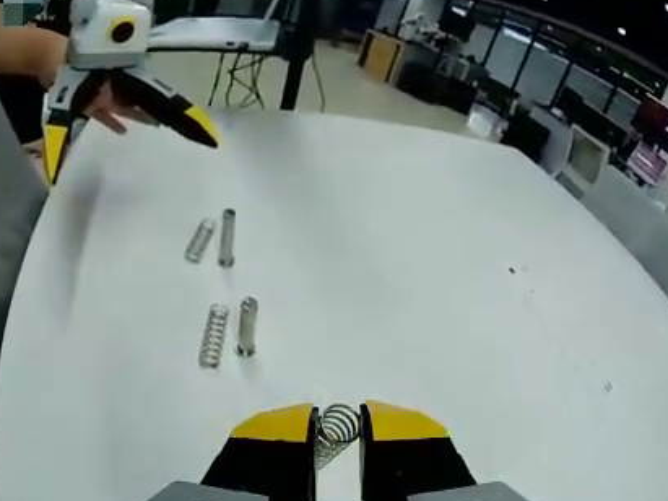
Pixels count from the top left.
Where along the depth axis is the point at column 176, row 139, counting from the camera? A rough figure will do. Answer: About 479 mm.
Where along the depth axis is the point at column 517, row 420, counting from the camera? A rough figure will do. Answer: About 256 mm.
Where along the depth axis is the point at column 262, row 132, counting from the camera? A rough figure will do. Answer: About 564 mm.
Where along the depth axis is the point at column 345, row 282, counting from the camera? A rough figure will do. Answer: About 339 mm.
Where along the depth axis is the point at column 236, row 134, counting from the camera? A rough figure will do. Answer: About 536 mm.
